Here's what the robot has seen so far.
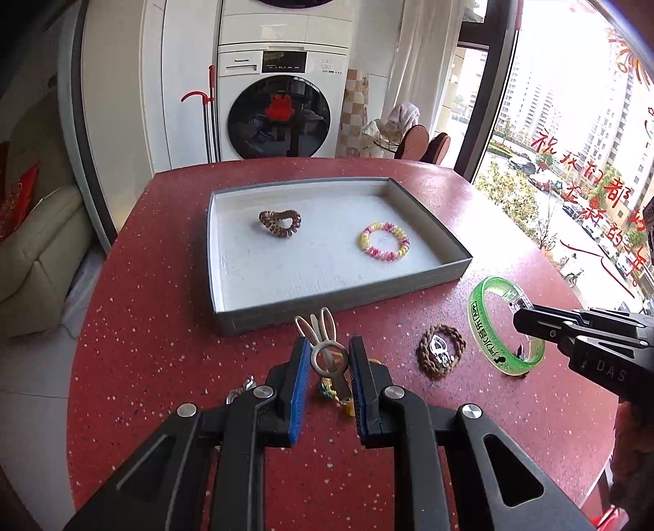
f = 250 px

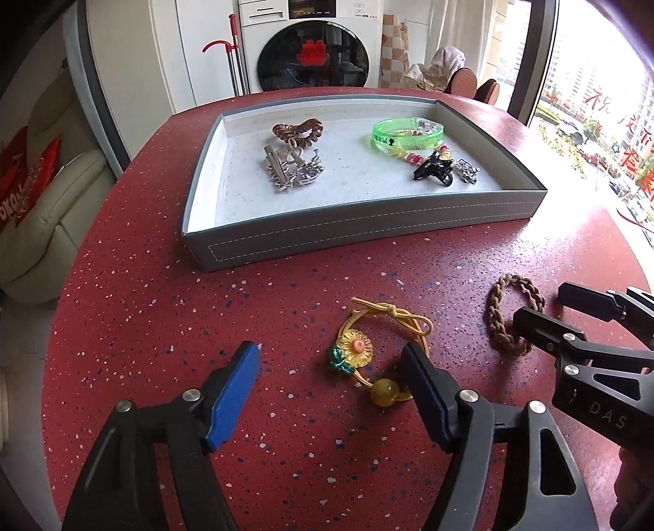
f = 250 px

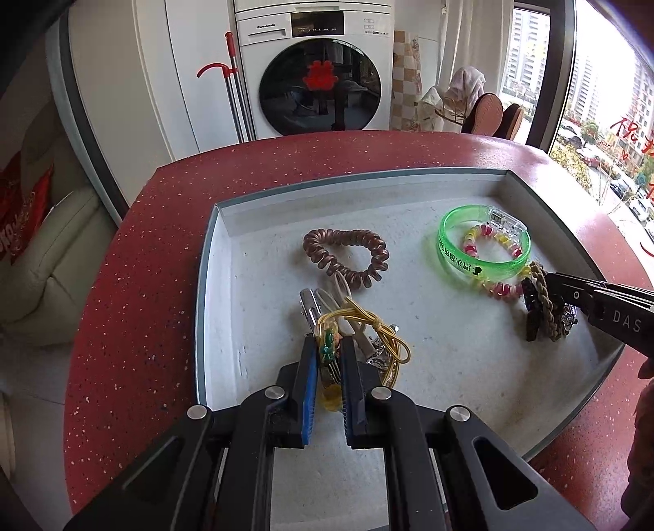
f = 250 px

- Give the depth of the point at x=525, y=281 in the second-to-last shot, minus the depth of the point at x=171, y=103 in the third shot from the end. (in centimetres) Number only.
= -62.1
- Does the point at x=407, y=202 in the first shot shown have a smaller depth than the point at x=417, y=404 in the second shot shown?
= no
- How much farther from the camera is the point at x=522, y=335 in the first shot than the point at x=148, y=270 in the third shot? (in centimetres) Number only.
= 5.8
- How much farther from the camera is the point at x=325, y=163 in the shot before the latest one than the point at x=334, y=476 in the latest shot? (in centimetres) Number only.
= 11.3
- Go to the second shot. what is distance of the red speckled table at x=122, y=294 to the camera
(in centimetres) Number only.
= 14.5
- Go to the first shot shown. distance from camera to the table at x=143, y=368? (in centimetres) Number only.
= 17.4
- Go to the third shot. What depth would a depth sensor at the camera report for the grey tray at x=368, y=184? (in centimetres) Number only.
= 19.1
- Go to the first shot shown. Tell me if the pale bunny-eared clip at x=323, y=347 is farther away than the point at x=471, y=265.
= no
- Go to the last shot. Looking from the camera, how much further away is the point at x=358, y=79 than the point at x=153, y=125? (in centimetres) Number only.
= 25.3
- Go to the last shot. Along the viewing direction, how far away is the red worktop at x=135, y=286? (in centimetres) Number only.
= 17.7
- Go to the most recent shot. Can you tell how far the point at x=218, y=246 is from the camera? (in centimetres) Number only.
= 16.3
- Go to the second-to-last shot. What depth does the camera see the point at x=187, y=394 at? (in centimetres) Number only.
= 7.0
